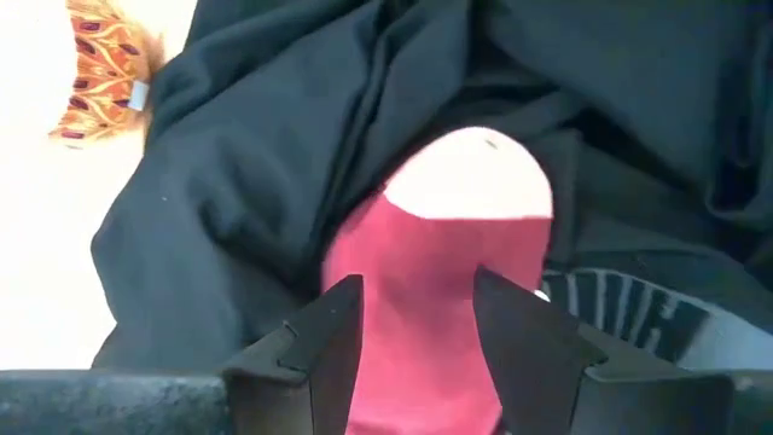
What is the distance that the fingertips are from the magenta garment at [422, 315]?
about 0.6 in
